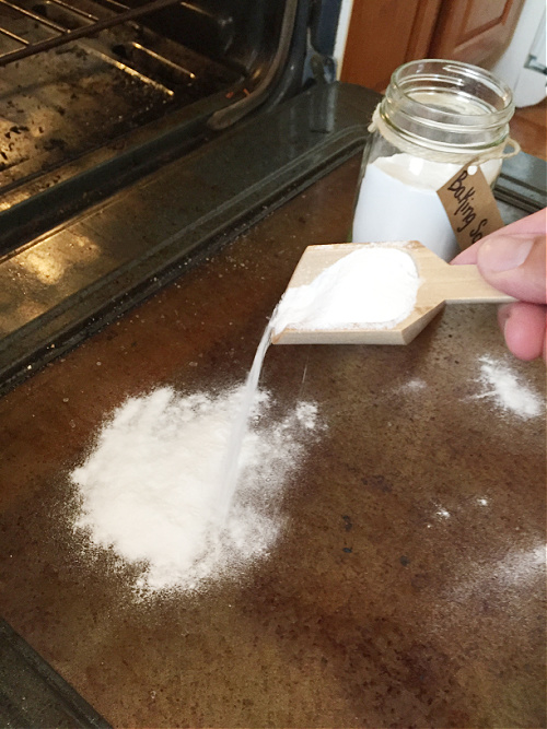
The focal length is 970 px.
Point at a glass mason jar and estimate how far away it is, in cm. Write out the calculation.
Position in the image: (429, 149)
Edge pixels: (379, 240), (473, 66)
Span in pixels = sqrt((473 - 379)^2 + (240 - 66)^2) = 198 px
Physical span ≈ 10.1 cm
Distance = focal length * physical span / span in pixels = 970 * 10.1 / 198 = 49.5 cm
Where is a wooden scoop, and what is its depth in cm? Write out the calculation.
Position in the image: (427, 295)
Edge pixels: (274, 334), (512, 297)
Span in pixels = sqrt((512 - 274)^2 + (334 - 297)^2) = 241 px
Physical span ≈ 11.4 cm
Distance = focal length * physical span / span in pixels = 970 * 11.4 / 241 = 45.9 cm
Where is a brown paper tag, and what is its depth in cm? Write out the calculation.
Position in the image: (469, 206)
Edge pixels: (462, 167), (476, 242)
Span in pixels = sqrt((476 - 462)^2 + (242 - 167)^2) = 76 px
Physical span ≈ 3.8 cm
Distance = focal length * physical span / span in pixels = 970 * 3.8 / 76 = 48.5 cm
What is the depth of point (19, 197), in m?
0.556
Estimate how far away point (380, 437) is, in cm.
46.5
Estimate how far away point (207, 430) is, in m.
0.460
